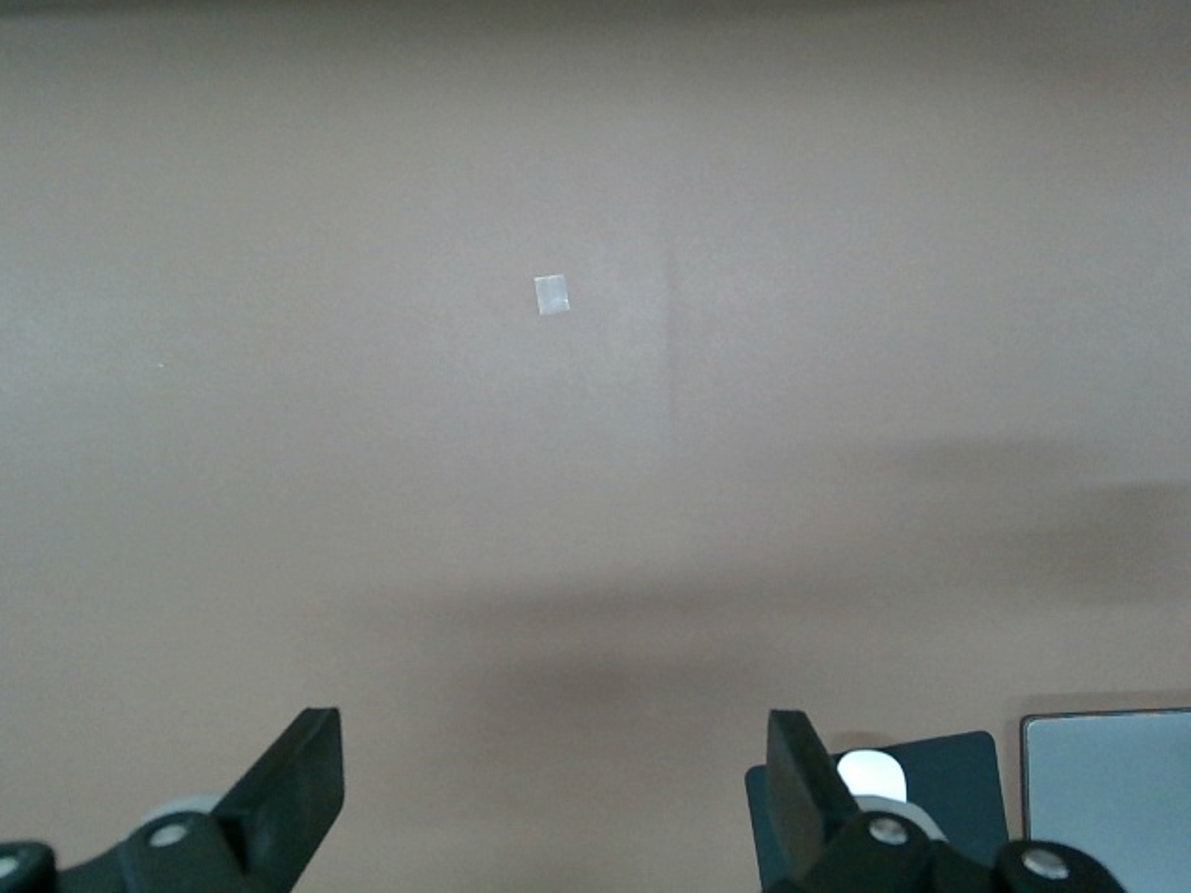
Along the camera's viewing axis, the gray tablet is 57.8 centimetres out.
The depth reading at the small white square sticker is 57.7 centimetres.
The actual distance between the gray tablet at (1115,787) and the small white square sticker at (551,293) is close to 60.5 centimetres.
